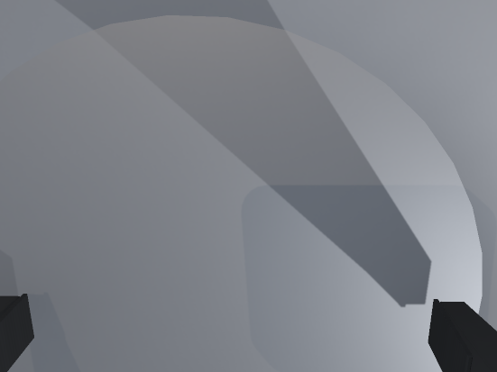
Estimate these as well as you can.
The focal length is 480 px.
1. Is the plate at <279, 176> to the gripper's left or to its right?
right
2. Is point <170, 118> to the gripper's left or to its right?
left
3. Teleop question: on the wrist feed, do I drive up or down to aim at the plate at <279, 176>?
up
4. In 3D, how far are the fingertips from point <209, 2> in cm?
7.5
